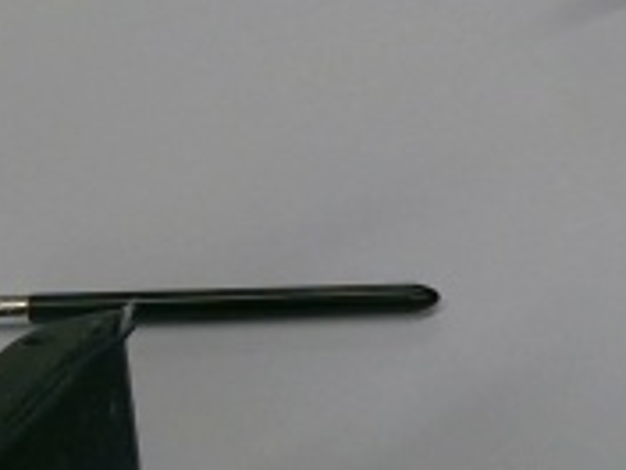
### Which has more distance from the camera: the spot at 613,404 or the spot at 147,265? Reply in plain English.
Of the spot at 147,265 and the spot at 613,404, the more distant from the viewpoint is the spot at 147,265.

### how far away is the spot at 417,158 from the camera in this shot
[centimetres] Round it. Reply in plain English.
In this image, the depth of the spot at 417,158 is roughly 24 cm.

### Tell me which of the spot at 243,468 and the spot at 389,258 is more distant from the lens. Reply in plain English.
Of the spot at 243,468 and the spot at 389,258, the more distant from the viewpoint is the spot at 389,258.

